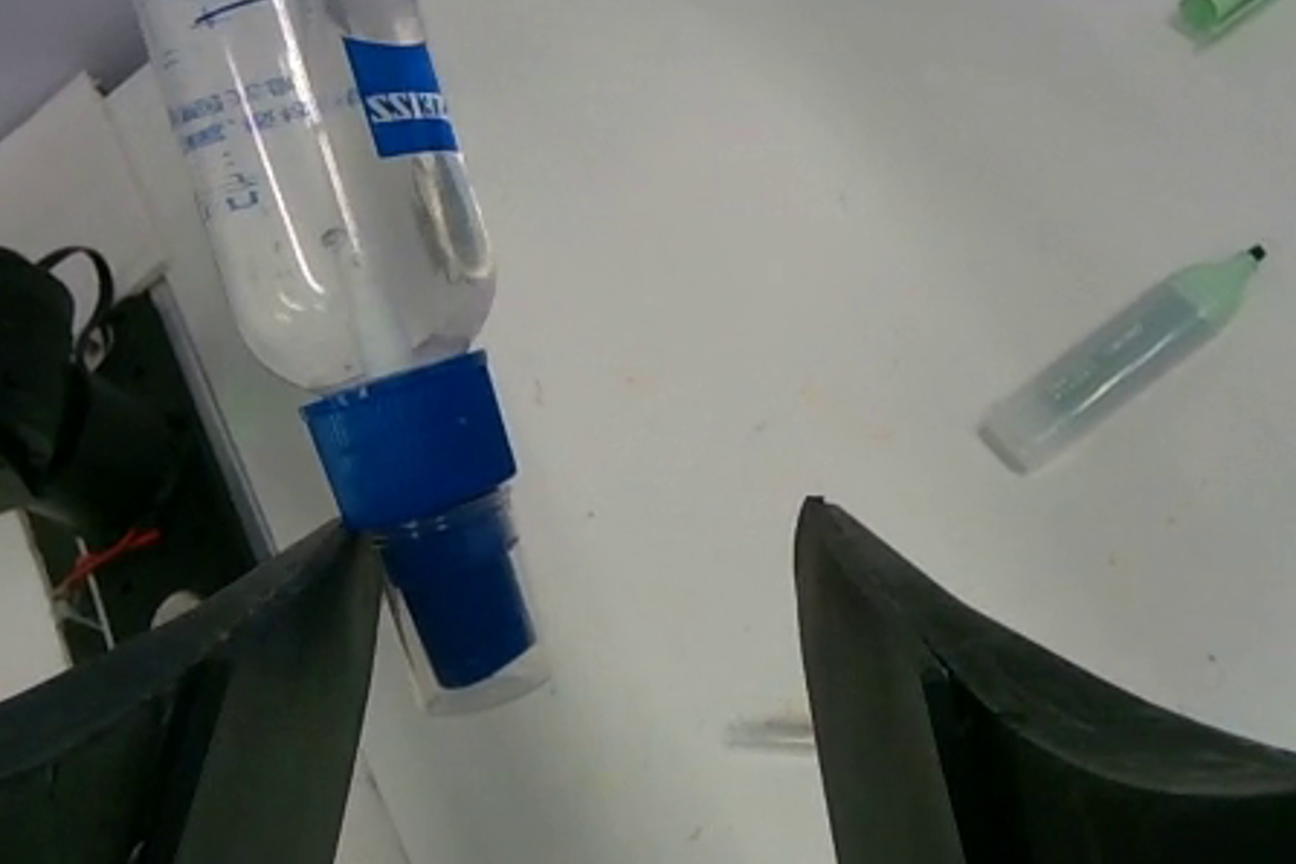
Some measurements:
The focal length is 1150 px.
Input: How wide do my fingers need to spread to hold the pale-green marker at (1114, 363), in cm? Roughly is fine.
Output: approximately 2 centimeters
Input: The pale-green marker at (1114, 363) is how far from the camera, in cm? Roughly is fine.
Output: approximately 37 centimeters
